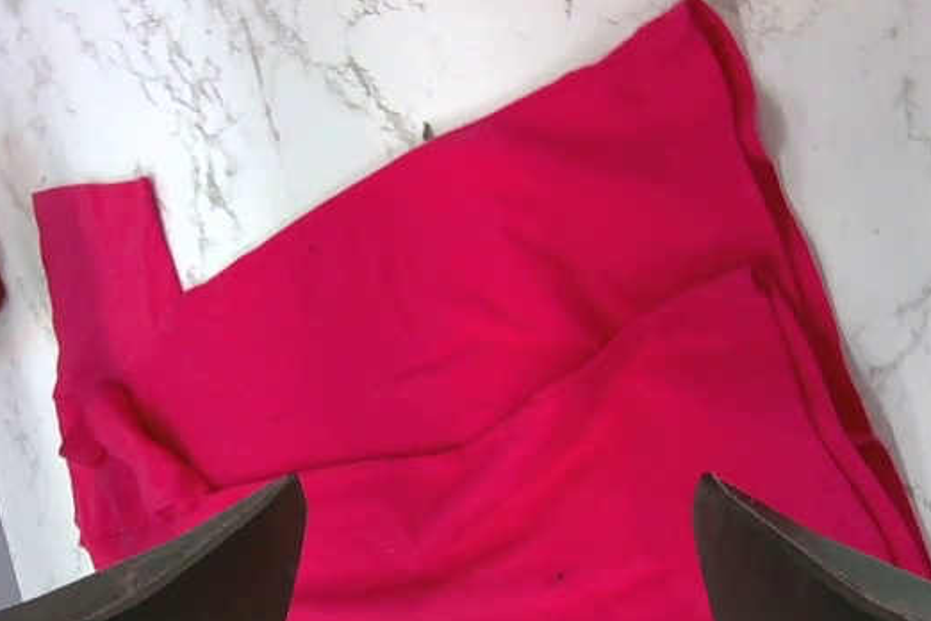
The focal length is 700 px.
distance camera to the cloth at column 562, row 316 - 32.1 centimeters
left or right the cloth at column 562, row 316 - right
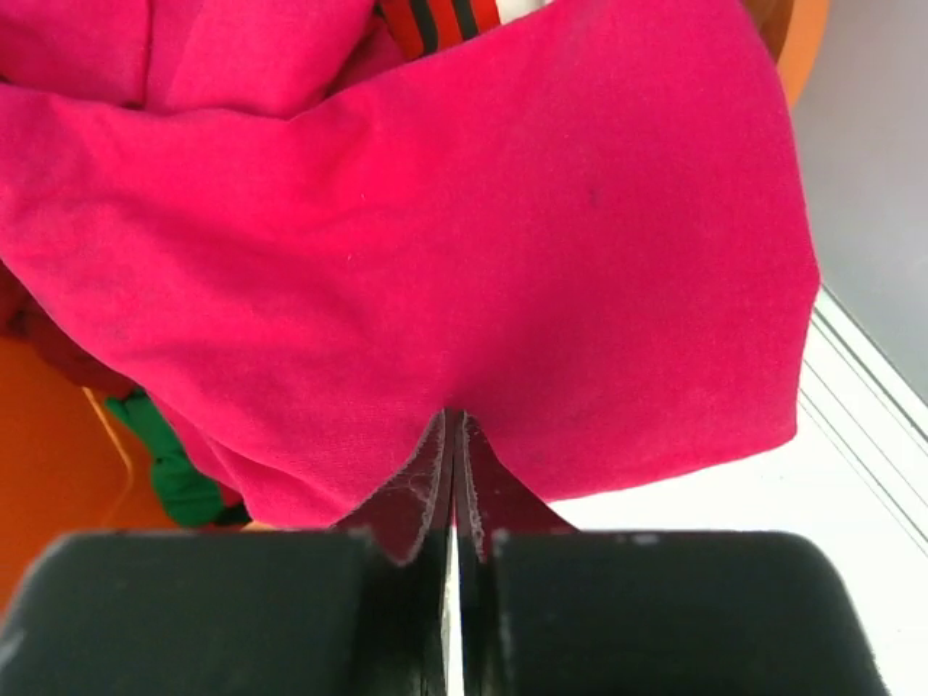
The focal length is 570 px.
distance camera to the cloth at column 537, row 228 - 16.4 centimeters
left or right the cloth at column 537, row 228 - right
